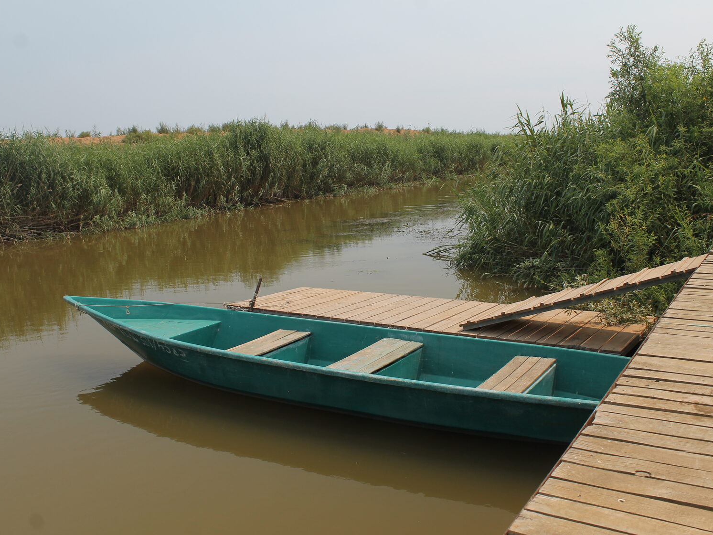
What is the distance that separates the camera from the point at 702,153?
7.61 m

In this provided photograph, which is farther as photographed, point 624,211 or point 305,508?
point 624,211

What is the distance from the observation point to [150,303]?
601 centimetres

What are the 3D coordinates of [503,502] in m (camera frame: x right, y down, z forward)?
(0.83, 1.33, 3.48)

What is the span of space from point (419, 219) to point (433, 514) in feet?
40.9

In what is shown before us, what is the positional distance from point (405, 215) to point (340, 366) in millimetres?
12286

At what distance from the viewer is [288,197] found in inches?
806

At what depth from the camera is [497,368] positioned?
15.1ft

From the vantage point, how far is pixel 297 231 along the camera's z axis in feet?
46.2

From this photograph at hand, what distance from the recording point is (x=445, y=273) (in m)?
9.30

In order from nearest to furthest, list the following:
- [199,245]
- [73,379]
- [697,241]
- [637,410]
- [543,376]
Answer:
[637,410], [543,376], [73,379], [697,241], [199,245]

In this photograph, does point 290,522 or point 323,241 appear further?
point 323,241

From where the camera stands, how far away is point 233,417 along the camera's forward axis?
4676 mm

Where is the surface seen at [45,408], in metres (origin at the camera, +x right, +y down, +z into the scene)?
(-2.44, 1.11, 4.90)

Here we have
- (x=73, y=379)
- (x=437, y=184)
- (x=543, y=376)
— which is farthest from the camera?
(x=437, y=184)

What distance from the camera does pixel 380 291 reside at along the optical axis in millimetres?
8260

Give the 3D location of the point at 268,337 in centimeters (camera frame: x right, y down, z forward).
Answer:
(-74, 58, 518)

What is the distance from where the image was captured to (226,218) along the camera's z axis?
54.5ft

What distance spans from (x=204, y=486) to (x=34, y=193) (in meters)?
11.4

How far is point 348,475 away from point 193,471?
3.25 feet

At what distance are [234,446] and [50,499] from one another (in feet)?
3.70

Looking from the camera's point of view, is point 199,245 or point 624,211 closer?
point 624,211

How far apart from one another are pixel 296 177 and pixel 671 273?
16.3 meters
